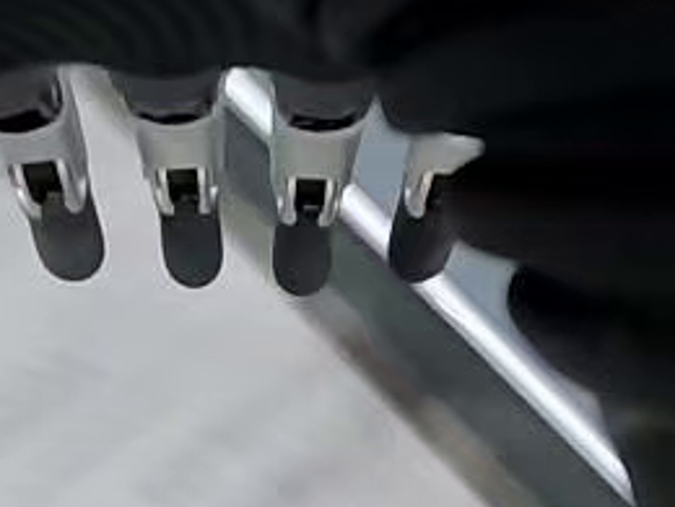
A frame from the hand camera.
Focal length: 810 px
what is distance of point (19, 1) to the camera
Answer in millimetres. I'd estimate 75 millimetres.
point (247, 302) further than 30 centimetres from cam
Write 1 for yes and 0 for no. 1
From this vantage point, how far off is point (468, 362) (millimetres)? Depth: 736 millimetres.
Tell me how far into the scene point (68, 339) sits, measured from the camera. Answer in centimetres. Depth: 62.6 centimetres.
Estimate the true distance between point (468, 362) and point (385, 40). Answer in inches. Close to 27.2 inches.
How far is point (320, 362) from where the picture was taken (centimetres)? About 68.7 centimetres.
